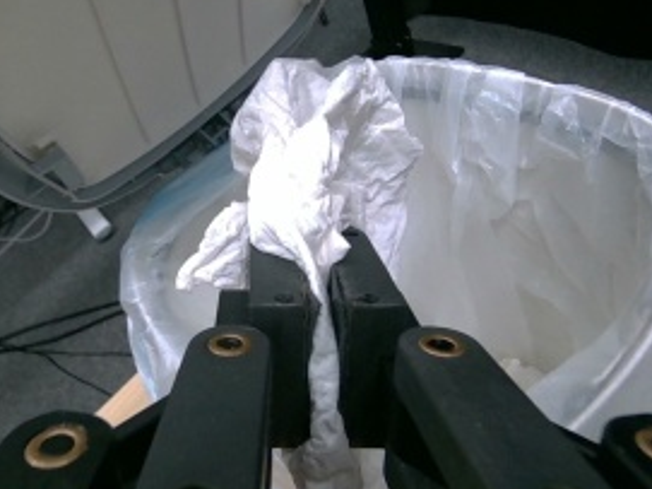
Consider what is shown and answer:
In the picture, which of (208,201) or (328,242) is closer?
(328,242)

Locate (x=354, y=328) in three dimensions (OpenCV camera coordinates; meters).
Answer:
(0.004, 0.013, 0.081)

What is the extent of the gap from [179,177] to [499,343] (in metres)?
0.233

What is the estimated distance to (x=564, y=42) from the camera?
1.458 meters

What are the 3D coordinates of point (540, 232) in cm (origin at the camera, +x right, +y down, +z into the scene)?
(10.5, -0.6, 27.4)

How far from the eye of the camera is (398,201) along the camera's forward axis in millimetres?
132

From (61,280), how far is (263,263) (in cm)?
172.8

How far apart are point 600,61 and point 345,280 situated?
60.09 inches

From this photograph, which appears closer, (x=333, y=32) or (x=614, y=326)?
(x=614, y=326)

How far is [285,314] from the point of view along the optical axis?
3.17 inches

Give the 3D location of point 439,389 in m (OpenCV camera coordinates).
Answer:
(0.013, 0.018, 0.066)

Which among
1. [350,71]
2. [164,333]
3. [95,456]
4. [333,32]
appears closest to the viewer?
[95,456]

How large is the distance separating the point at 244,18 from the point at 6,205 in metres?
2.152

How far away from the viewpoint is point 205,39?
0.749 feet

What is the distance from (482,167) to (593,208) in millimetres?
50

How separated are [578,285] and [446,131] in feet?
0.332

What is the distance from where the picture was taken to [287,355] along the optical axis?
82 mm

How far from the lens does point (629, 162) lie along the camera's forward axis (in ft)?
0.685

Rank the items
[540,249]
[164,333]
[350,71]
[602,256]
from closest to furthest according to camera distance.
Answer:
[350,71] → [164,333] → [602,256] → [540,249]

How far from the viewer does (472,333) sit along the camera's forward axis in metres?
0.360

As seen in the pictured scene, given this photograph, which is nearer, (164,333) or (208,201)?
(164,333)

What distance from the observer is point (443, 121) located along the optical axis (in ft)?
0.869

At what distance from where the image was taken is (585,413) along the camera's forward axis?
141 mm
